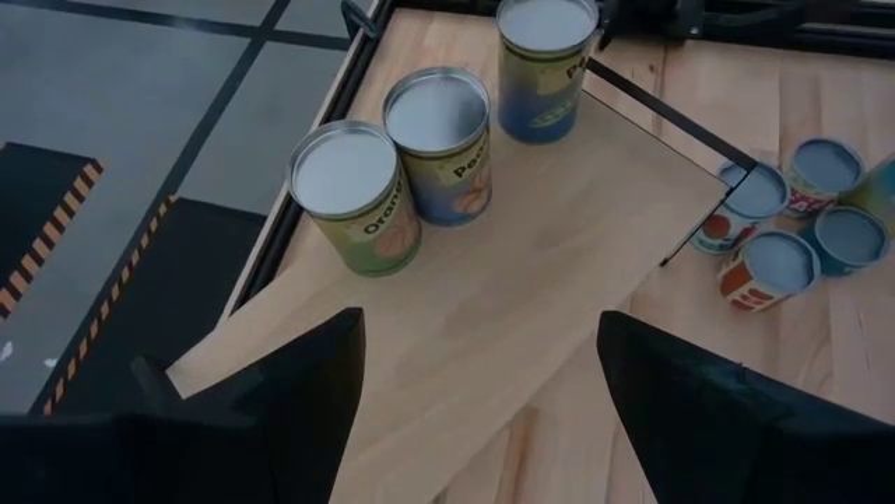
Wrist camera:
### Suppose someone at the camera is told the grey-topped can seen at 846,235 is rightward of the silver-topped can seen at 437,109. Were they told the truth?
yes

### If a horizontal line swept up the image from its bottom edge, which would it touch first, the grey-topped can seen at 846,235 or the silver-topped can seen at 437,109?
the grey-topped can

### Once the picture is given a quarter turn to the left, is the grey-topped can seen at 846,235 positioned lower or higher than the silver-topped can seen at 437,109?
higher

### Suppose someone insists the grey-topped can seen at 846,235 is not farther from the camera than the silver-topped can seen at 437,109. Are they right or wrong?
wrong

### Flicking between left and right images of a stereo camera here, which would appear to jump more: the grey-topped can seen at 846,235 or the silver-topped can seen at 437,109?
the silver-topped can

